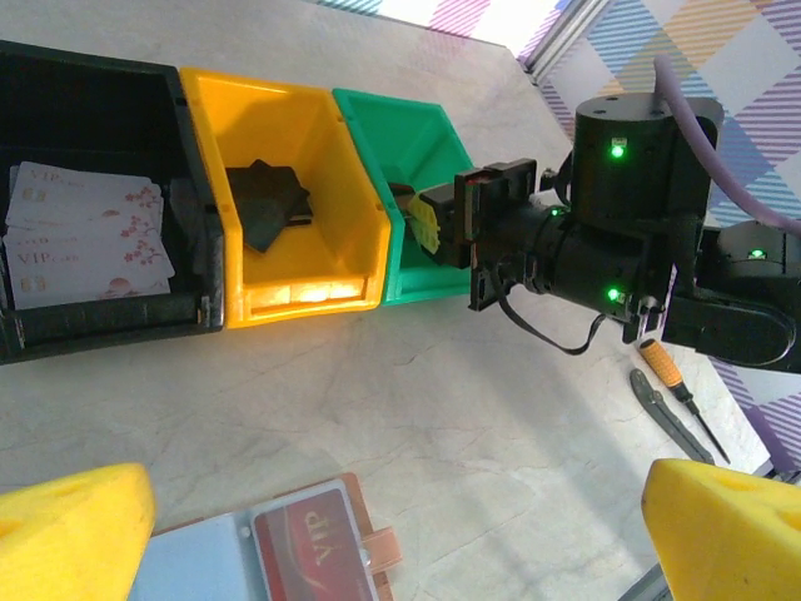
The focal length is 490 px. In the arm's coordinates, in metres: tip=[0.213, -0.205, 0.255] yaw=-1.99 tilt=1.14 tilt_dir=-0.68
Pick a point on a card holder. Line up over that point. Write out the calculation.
Card holder: pixel (202, 567)
Going straight down, the gripper lands at: (189, 588)
Error right in the image ≈ 0.004 m
Error up in the image ≈ 0.009 m
Image right, in the arm's axes = (cos(yaw), sin(yaw)) = (cos(-1.99), sin(-1.99)) = (-0.407, -0.913)
Image up, in the arm's axes = (-sin(yaw), cos(yaw)) = (0.913, -0.407)
Move = error right × image right + error up × image up = 0.004 × (-0.407, -0.913) + 0.009 × (0.913, -0.407) = (0.007, -0.007) m
Target = tip + move = (0.213, -0.205) + (0.007, -0.007) = (0.220, -0.212) m
Length of the move = √(0.007² + (-0.007)²) = 0.010 m
Lined up before the move (within 0.02 m)? 0.010 < 0.02, so yes
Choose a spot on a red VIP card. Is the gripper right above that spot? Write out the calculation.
Red VIP card: pixel (307, 551)
Going straight down, the gripper lands at: (189, 588)
Error right in the image ≈ 0.060 m
Error up in the image ≈ 0.021 m
Image right, in the arm's axes = (cos(yaw), sin(yaw)) = (cos(-1.99), sin(-1.99)) = (-0.407, -0.913)
Image up, in the arm's axes = (-sin(yaw), cos(yaw)) = (0.913, -0.407)
Move = error right × image right + error up × image up = 0.060 × (-0.407, -0.913) + 0.021 × (0.913, -0.407) = (-0.005, -0.063) m
Target = tip + move = (0.213, -0.205) + (-0.005, -0.063) = (0.208, -0.268) m
Length of the move = √((-0.005)² + (-0.063)²) = 0.063 m
Lined up (within 0.02 m)? 0.063 ≥ 0.02, so no
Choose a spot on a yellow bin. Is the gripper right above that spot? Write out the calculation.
Yellow bin: pixel (282, 268)
Going straight down, the gripper lands at: (189, 588)
Error right in the image ≈ 0.020 m
Error up in the image ≈ 0.220 m
Image right, in the arm's axes = (cos(yaw), sin(yaw)) = (cos(-1.99), sin(-1.99)) = (-0.407, -0.913)
Image up, in the arm's axes = (-sin(yaw), cos(yaw)) = (0.913, -0.407)
Move = error right × image right + error up × image up = 0.020 × (-0.407, -0.913) + 0.220 × (0.913, -0.407) = (0.193, -0.108) m
Target = tip + move = (0.213, -0.205) + (0.193, -0.108) = (0.406, -0.313) m
Length of the move = √(0.193² + (-0.108)²) = 0.221 m
Lined up (within 0.02 m)? 0.221 ≥ 0.02, so no
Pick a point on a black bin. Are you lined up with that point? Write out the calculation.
Black bin: pixel (114, 125)
Going straight down, the gripper lands at: (189, 588)
Error right in the image ≈ -0.119 m
Error up in the image ≈ 0.272 m
Image right, in the arm's axes = (cos(yaw), sin(yaw)) = (cos(-1.99), sin(-1.99)) = (-0.407, -0.913)
Image up, in the arm's axes = (-sin(yaw), cos(yaw)) = (0.913, -0.407)
Move = error right × image right + error up × image up = -0.119 × (-0.407, -0.913) + 0.272 × (0.913, -0.407) = (0.297, -0.002) m
Target = tip + move = (0.213, -0.205) + (0.297, -0.002) = (0.510, -0.207) m
Length of the move = √(0.297² + (-0.002)²) = 0.297 m
Lined up (within 0.02 m)? 0.297 ≥ 0.02, so no
